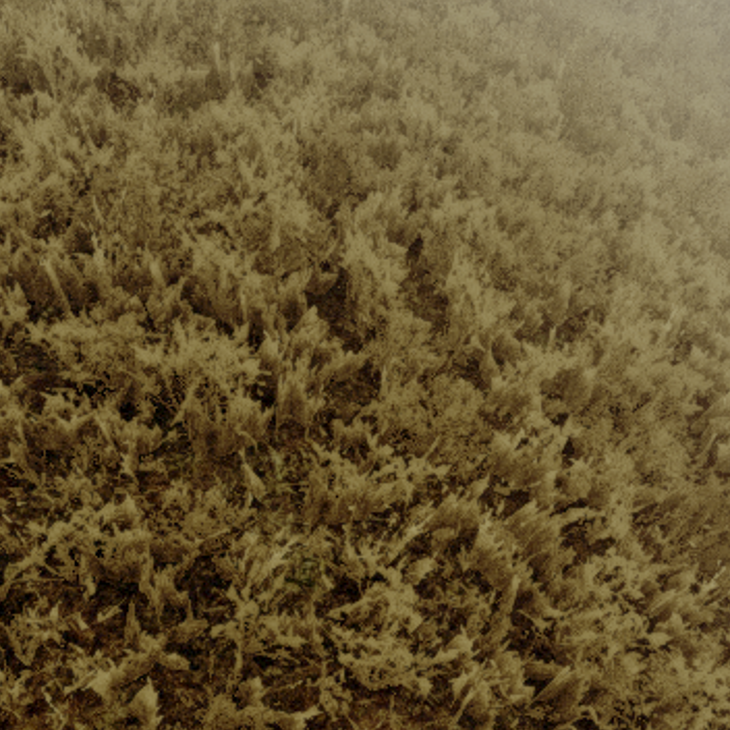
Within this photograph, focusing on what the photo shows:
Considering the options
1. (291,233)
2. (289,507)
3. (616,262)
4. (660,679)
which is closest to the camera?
(660,679)

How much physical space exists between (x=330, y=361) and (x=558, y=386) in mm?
1655

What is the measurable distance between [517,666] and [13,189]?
3491mm

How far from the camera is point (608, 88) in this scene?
25.8ft

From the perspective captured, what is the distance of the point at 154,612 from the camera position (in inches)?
120

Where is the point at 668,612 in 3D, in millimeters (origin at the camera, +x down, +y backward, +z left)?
(1447, -3505, -1773)

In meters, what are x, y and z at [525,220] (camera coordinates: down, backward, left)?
(-1.19, -5.65, -1.38)

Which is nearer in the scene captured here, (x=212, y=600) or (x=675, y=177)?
(x=212, y=600)

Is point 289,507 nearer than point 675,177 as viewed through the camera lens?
Yes

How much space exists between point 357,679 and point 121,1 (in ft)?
17.1

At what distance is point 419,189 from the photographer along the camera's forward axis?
5902 millimetres

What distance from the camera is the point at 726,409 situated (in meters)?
4.63

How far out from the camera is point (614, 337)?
14.5ft

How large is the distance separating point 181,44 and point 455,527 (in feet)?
14.6

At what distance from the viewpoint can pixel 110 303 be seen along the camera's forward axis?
13.2 feet

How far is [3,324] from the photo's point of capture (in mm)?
3635

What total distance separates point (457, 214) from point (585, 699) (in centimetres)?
344

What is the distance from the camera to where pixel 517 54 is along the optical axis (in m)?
7.78

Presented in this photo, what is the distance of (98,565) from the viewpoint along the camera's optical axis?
299cm

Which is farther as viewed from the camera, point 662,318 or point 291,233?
point 662,318

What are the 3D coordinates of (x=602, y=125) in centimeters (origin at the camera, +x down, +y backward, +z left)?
(-255, -726, -260)

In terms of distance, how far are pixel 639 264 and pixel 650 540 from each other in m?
2.53

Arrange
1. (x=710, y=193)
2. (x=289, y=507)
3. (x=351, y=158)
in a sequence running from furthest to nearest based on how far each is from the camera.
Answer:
(x=710, y=193) → (x=351, y=158) → (x=289, y=507)
